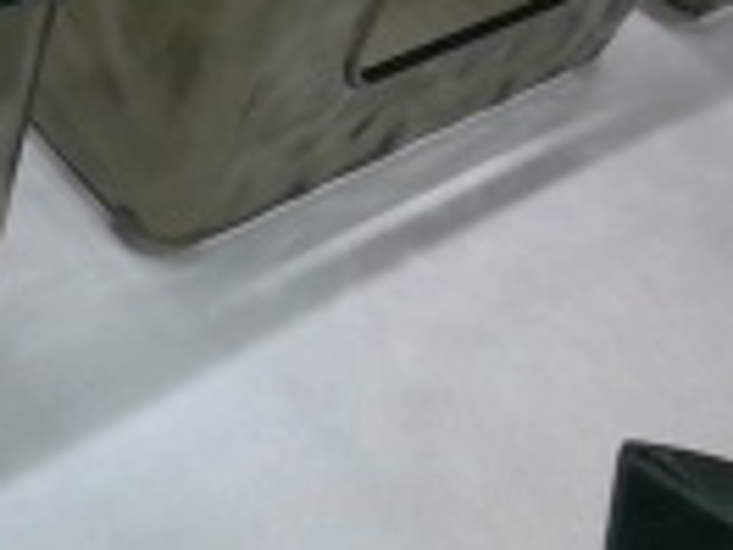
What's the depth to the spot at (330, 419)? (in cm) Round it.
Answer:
22 centimeters
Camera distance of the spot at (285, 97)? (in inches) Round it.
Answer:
8 inches
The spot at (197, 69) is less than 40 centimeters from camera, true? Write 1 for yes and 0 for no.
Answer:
1
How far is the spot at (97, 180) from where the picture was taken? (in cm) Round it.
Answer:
23 centimeters
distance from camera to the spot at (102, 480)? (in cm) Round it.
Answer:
19 centimeters
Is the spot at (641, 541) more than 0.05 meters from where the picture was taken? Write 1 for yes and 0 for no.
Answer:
1
